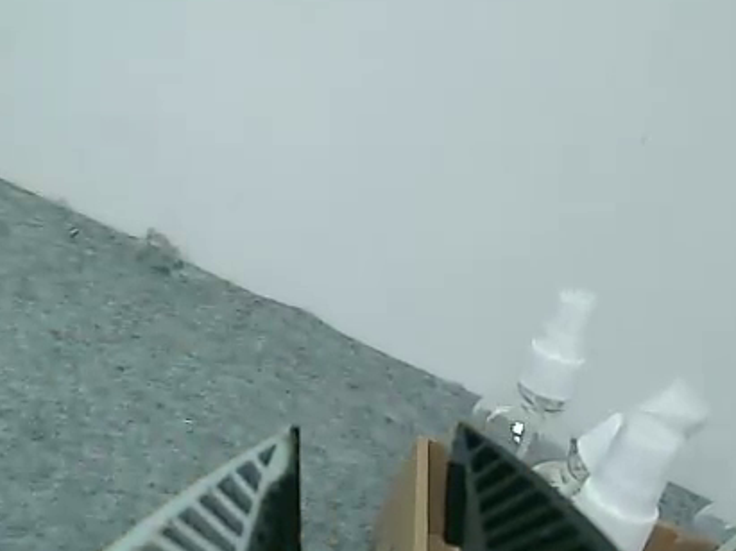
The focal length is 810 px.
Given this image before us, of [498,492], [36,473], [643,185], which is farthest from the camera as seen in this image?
[643,185]

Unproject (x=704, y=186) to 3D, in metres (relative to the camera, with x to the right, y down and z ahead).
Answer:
(0.186, -0.049, 0.448)

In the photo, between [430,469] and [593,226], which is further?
[593,226]

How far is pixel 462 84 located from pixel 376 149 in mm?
64

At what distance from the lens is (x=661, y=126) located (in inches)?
17.42

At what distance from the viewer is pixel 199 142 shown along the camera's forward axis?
0.52 m

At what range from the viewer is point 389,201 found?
1.639 ft

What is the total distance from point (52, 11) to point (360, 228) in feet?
0.76

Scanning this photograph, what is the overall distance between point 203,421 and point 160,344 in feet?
0.17

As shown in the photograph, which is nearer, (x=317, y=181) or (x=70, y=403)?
(x=70, y=403)

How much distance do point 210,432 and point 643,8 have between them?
30.4 centimetres

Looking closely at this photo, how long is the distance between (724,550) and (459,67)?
0.28 meters

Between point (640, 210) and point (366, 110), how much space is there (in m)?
0.17

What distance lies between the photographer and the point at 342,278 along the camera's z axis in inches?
20.70

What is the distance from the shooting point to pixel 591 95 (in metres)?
0.45

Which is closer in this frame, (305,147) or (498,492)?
(498,492)

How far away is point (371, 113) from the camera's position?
483mm

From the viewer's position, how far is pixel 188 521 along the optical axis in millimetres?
106

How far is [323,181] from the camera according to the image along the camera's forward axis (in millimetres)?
506

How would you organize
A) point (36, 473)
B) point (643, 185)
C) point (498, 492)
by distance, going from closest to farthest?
1. point (498, 492)
2. point (36, 473)
3. point (643, 185)

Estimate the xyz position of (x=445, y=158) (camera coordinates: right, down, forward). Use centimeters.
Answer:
(4.5, -6.9, 48.1)

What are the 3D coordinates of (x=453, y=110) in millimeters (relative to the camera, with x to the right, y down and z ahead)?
(49, -95, 469)

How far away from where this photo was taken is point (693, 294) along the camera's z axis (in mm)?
472
